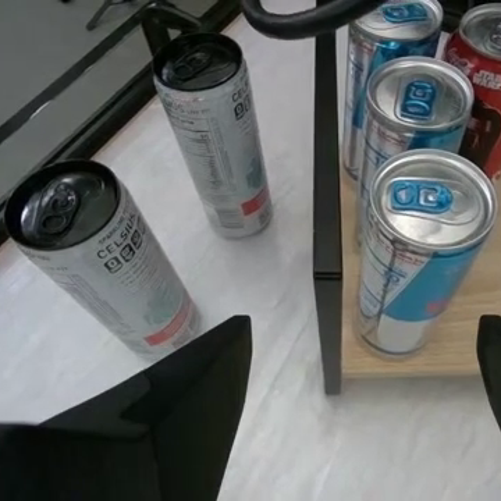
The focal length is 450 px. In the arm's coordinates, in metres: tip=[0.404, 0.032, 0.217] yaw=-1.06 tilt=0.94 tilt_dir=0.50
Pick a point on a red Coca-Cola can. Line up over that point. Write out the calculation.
Red Coca-Cola can: pixel (487, 46)
Where the gripper would land: (333, 471)
Gap right in the picture ≈ 0.083 m
Gap up in the picture ≈ 0.192 m
Picture right, in the arm's axes = (cos(yaw), sin(yaw)) = (cos(-1.06), sin(-1.06)) = (0.489, -0.872)
Picture up, in the arm's axes = (-sin(yaw), cos(yaw)) = (0.872, 0.489)
Move = gap right × picture right + gap up × picture up = 0.083 × (0.489, -0.872) + 0.192 × (0.872, 0.489) = (0.208, 0.022) m
Goal = tip + move = (0.404, 0.032) + (0.208, 0.022) = (0.612, 0.054) m
Distance to move = √(0.208² + 0.022²) = 0.209 m
Lined up before moving (within 0.02 m)? 0.209 ≥ 0.02, so no
